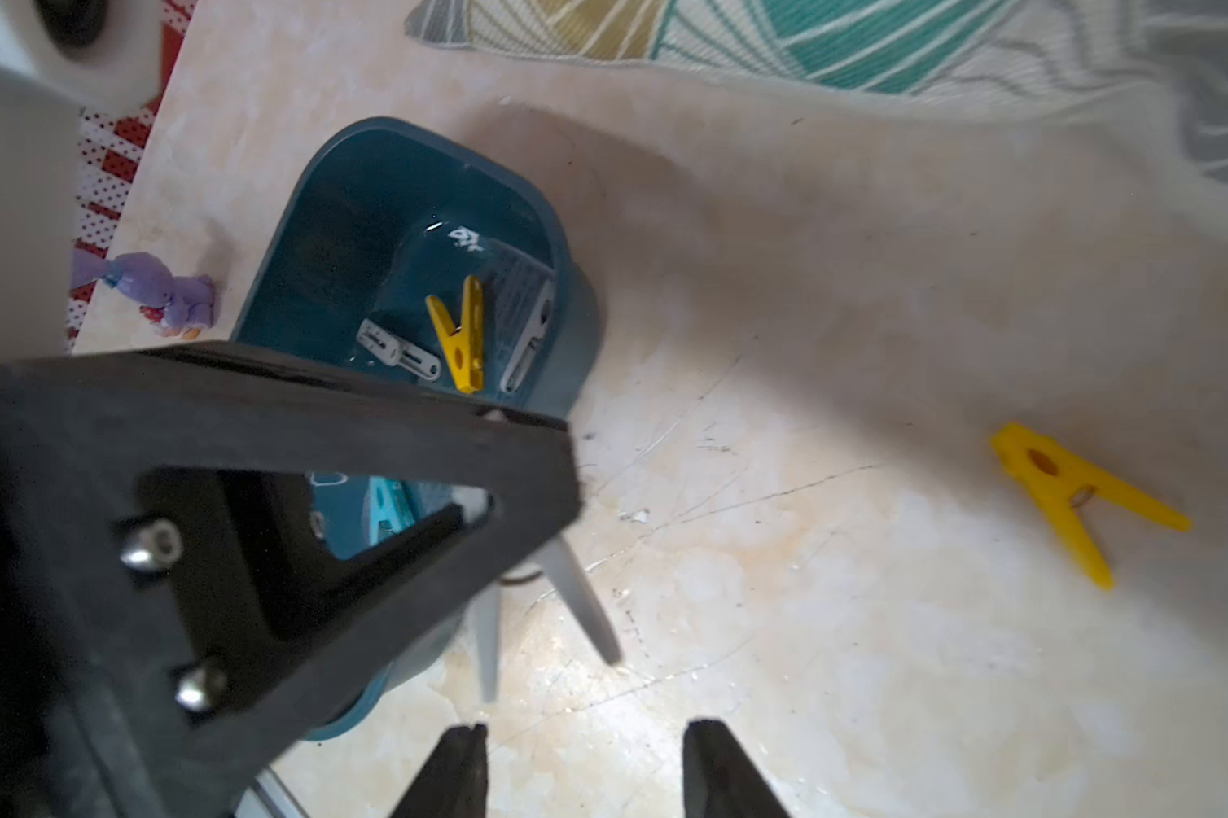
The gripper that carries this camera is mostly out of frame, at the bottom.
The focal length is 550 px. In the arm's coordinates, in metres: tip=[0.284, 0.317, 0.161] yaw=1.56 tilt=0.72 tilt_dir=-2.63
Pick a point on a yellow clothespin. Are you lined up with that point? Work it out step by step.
Yellow clothespin: at (1058, 478)
Where the gripper would land, going straight down: (733, 640)
Error right in the picture ≈ 0.108 m
Error up in the picture ≈ 0.057 m
Picture right, in the arm's axes = (cos(yaw), sin(yaw)) = (cos(1.56), sin(1.56)) = (0.011, 1.000)
Picture up, in the arm's axes = (-sin(yaw), cos(yaw)) = (-1.000, 0.011)
Move = error right × picture right + error up × picture up = 0.108 × (0.011, 1.000) + 0.057 × (-1.000, 0.011) = (-0.056, 0.109) m
New position = tip + move = (0.284, 0.317) + (-0.056, 0.109) = (0.228, 0.426) m
Length of the move = √((-0.056)² + 0.109²) = 0.123 m
Lined up (within 0.02 m)? 0.123 ≥ 0.02, so no
